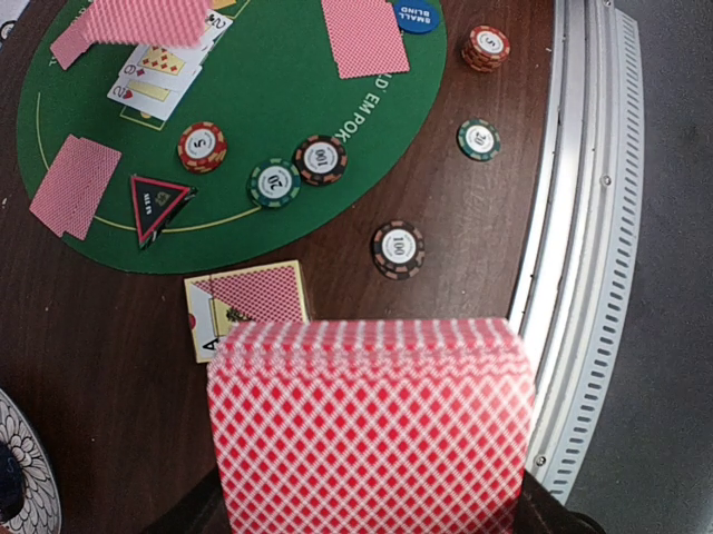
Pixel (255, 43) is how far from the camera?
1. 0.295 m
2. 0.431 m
1.
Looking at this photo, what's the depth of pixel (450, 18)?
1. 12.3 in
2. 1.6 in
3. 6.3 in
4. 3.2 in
1.
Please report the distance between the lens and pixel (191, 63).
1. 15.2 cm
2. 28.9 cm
2.
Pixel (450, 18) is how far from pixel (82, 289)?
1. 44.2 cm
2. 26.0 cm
1.
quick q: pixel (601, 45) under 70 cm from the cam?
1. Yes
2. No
1.
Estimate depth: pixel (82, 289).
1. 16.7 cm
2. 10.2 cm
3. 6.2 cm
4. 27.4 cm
4.
